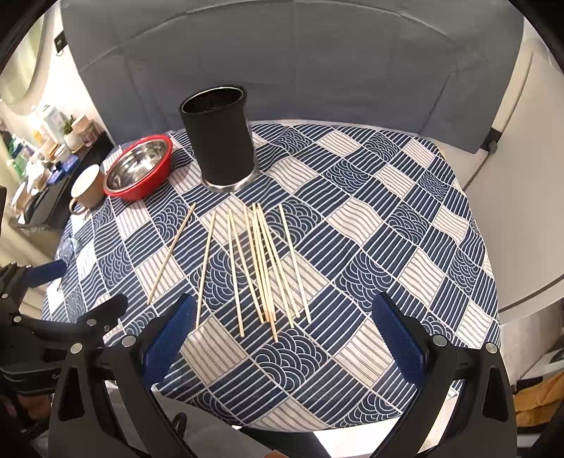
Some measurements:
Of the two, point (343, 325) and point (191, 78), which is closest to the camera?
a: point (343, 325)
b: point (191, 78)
a
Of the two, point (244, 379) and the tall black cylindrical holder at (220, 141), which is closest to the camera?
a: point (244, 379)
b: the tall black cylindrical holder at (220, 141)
a
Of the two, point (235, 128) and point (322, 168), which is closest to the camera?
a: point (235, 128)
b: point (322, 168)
a
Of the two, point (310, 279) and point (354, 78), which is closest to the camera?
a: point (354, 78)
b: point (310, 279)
b
